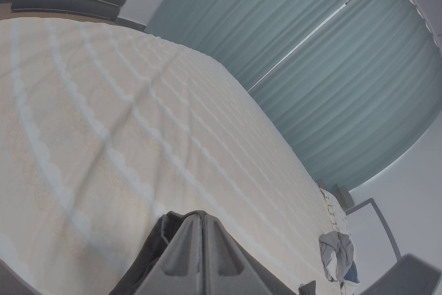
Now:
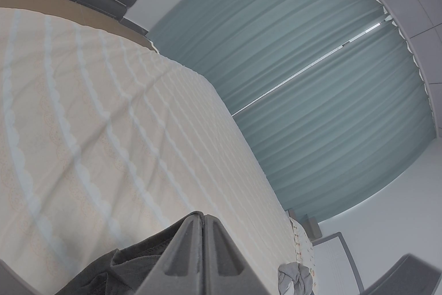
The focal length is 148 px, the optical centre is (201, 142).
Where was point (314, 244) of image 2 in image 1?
[347, 213]
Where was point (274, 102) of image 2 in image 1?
[287, 71]
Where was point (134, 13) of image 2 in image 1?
[127, 11]
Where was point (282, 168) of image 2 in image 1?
[306, 138]
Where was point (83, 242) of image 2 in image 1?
[128, 233]
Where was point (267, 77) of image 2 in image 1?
[276, 46]
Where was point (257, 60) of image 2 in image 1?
[262, 31]
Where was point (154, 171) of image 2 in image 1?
[189, 148]
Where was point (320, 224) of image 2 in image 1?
[350, 192]
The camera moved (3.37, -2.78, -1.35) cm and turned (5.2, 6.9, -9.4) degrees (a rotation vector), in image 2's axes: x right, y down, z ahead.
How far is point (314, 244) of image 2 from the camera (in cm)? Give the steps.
Same point in image 1: (347, 213)
Lens distortion: too large to triangulate
Depth by eye ≈ 123.9 cm
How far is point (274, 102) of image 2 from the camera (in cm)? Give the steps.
Same point in image 1: (287, 71)
Lens distortion: too large to triangulate
Depth by eye ≈ 140.0 cm
